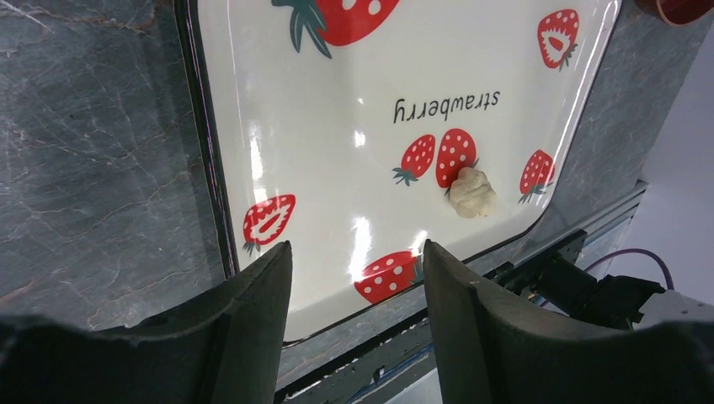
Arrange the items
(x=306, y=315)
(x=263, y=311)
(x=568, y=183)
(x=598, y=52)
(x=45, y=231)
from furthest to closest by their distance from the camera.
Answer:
(x=568, y=183)
(x=598, y=52)
(x=306, y=315)
(x=45, y=231)
(x=263, y=311)

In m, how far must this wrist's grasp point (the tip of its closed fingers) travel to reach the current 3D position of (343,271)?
0.144

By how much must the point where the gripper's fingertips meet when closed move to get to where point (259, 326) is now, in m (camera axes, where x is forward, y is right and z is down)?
(-0.051, -0.026, 0.015)

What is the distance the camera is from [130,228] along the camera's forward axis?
18.4cm

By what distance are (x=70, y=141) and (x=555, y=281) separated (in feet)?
1.760

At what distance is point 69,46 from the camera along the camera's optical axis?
0.140m

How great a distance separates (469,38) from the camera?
24.9 cm

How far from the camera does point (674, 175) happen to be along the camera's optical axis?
2.031ft

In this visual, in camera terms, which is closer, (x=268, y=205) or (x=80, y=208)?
(x=80, y=208)

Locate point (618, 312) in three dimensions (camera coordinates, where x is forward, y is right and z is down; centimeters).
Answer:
(41.9, 29.6, 12.6)

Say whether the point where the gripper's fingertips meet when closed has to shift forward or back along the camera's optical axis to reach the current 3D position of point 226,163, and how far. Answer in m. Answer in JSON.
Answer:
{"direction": "forward", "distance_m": 0.039}

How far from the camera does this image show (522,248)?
475 mm

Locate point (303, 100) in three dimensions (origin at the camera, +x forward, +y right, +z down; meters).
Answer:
(0.201, -0.033, -0.057)

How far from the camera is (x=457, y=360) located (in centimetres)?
9.6

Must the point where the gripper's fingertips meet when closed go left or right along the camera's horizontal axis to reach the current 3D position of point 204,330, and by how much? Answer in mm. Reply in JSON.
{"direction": "left", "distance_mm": 26}

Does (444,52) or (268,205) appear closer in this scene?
(268,205)

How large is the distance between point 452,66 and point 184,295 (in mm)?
230

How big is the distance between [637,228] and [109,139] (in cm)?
84.2

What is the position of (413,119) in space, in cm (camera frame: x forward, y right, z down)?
(25.5, 3.5, -5.9)

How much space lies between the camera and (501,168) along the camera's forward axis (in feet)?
1.144

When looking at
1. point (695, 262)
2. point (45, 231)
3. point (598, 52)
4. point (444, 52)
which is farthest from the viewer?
point (695, 262)

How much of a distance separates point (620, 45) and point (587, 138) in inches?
4.08

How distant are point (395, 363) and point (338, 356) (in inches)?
3.75

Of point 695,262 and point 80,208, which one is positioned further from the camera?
point 695,262

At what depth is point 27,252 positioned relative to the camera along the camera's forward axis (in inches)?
6.43

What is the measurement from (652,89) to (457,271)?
20.97 inches

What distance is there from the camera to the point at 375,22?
0.670ft
